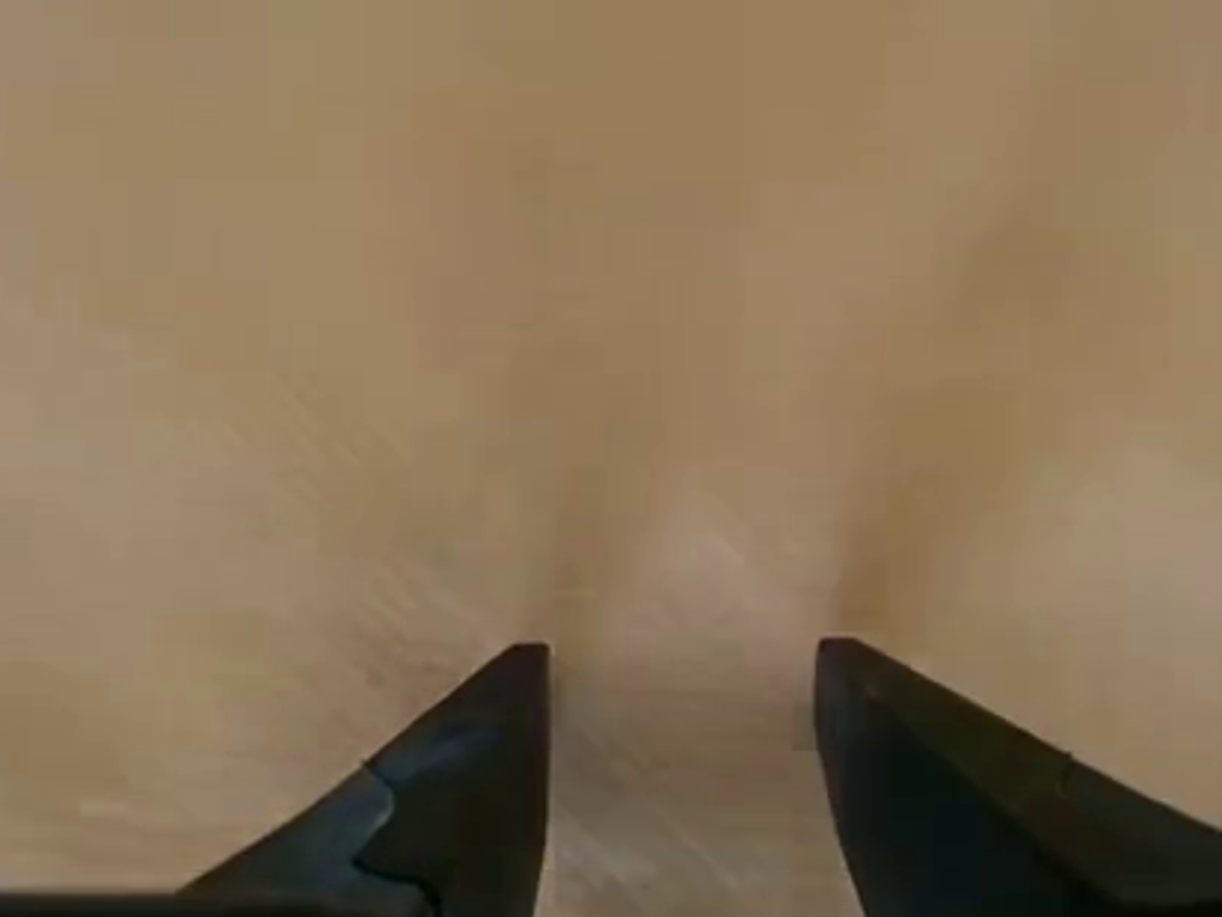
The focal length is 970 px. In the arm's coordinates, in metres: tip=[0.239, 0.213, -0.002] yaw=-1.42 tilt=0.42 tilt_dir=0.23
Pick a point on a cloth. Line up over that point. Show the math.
Cloth: at (674, 689)
Where the gripper would land: (686, 683)
Gap right in the image ~ -0.001 m
Gap up in the image ~ -0.001 m
Image right, in the arm's axes = (cos(yaw), sin(yaw)) = (cos(-1.42), sin(-1.42)) = (0.150, -0.989)
Image up, in the arm's axes = (-sin(yaw), cos(yaw)) = (0.989, 0.150)
Move = gap right * image right + gap up * image up = -0.001 * (0.150, -0.989) + (-0.001) * (0.989, 0.150) = (-0.001, 0.001) m
New position = tip + move = (0.239, 0.213) + (-0.001, 0.001) = (0.238, 0.214) m
Distance to move = sqrt((-0.001)**2 + 0.001**2) = 0.001 m
Lined up to begin with (within 0.02 m)? 0.001 < 0.02, so yes
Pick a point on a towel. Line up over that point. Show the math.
Towel: at (686, 571)
Where the gripper would land: (686, 683)
Gap right in the image ~ 0.000 m
Gap up in the image ~ 0.014 m
Image right, in the arm's axes = (cos(yaw), sin(yaw)) = (cos(-1.42), sin(-1.42)) = (0.150, -0.989)
Image up, in the arm's axes = (-sin(yaw), cos(yaw)) = (0.989, 0.150)
Move = gap right * image right + gap up * image up = 0.000 * (0.150, -0.989) + 0.014 * (0.989, 0.150) = (0.014, 0.002) m
New position = tip + move = (0.239, 0.213) + (0.014, 0.002) = (0.253, 0.215) m
Distance to move = sqrt(0.014**2 + 0.002**2) = 0.014 m
Lined up to begin with (within 0.02 m)? 0.014 < 0.02, so yes
